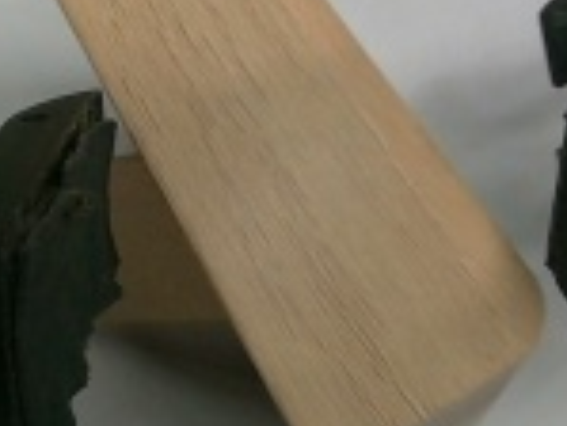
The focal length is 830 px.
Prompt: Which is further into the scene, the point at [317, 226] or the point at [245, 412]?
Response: the point at [245, 412]

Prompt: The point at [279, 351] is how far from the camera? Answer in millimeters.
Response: approximately 85 mm

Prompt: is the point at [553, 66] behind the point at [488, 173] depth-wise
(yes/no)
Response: no

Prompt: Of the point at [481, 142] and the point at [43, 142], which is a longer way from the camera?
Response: the point at [481, 142]

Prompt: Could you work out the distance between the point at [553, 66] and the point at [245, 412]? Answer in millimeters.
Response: approximately 105 mm

